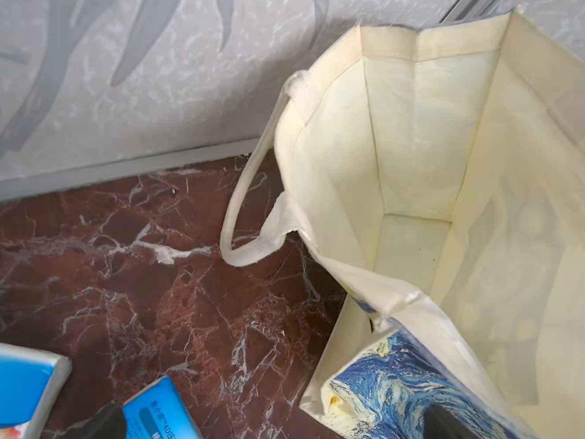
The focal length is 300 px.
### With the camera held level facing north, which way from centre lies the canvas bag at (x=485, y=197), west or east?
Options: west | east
east

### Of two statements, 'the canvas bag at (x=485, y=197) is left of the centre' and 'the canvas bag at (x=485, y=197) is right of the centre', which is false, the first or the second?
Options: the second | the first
the first

